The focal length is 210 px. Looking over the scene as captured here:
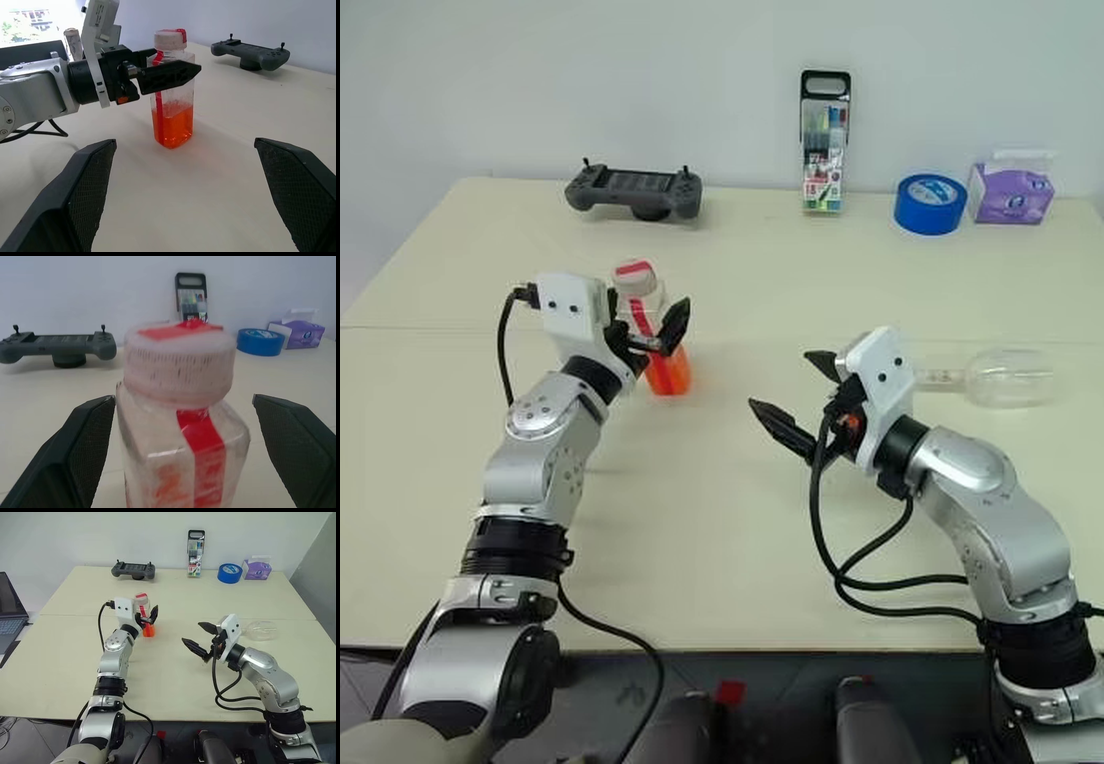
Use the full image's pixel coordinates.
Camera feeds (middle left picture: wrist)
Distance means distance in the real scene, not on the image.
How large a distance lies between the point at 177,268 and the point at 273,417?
0.530 meters

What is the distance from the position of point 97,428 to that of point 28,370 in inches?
16.03

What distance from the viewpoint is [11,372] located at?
1.283ft

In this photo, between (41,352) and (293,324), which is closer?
(41,352)

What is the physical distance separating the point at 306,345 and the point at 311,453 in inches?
25.98

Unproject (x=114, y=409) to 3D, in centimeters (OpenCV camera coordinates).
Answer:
(-2.3, 1.1, 8.9)

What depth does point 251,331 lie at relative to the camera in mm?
591

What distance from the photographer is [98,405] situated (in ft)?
0.266

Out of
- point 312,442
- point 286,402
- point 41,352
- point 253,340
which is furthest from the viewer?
point 253,340

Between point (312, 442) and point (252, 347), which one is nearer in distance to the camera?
point (312, 442)

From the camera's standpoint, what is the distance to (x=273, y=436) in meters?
0.085

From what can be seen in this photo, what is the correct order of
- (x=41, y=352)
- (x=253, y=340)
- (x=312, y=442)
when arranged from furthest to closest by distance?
(x=253, y=340) > (x=41, y=352) > (x=312, y=442)

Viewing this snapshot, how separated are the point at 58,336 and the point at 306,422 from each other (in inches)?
18.34

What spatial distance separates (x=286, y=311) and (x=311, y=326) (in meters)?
0.099

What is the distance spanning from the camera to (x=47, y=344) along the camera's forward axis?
0.385 metres

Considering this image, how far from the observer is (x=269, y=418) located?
0.289 feet

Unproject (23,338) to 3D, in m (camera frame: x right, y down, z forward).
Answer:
(-0.276, -0.085, 0.388)

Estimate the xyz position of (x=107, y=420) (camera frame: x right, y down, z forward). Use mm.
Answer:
(-26, 16, 87)

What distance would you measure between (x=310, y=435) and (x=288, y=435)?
11 millimetres

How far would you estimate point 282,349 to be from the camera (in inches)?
23.24

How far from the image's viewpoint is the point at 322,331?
58.9 centimetres

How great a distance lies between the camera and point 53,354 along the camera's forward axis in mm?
388

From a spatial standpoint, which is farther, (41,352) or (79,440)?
(41,352)
